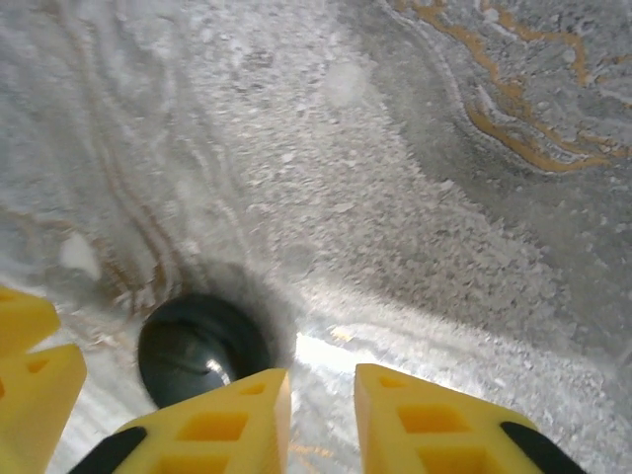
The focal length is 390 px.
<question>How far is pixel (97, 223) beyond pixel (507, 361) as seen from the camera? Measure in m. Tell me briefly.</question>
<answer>Roughly 0.04m farther from the camera.</answer>
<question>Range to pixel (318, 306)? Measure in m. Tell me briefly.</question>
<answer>0.12m from the camera.</answer>
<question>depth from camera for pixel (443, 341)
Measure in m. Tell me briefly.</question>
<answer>Maybe 0.11m.</answer>
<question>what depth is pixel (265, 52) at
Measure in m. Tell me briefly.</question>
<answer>About 0.11m from the camera.</answer>
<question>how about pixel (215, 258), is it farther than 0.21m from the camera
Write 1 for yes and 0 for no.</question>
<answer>0</answer>
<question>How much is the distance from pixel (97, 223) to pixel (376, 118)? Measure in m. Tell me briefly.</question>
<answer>That's roughly 0.12m.</answer>
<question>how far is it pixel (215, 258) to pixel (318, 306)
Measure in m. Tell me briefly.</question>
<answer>Close to 0.04m.</answer>
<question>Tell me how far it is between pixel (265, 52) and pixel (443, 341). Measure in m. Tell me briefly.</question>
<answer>Around 0.10m.</answer>
